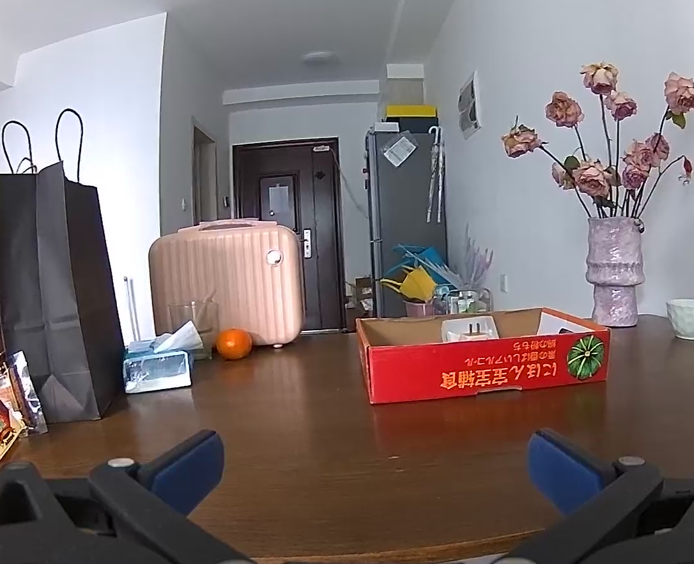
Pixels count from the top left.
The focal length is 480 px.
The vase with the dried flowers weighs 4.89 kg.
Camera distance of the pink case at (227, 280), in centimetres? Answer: Roughly 88.5 cm from the viewpoint.
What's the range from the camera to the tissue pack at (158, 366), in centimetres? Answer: Roughly 64.6 cm.
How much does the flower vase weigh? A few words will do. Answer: 4.89 kg
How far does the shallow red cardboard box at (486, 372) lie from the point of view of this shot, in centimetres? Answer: The camera is 55.2 cm from the shallow red cardboard box at (486, 372).
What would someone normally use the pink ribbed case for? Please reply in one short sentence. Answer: It is normally used for carrying clothes and belongings when travelling.
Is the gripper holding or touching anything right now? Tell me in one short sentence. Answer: The gripper is not holding or touching anything.
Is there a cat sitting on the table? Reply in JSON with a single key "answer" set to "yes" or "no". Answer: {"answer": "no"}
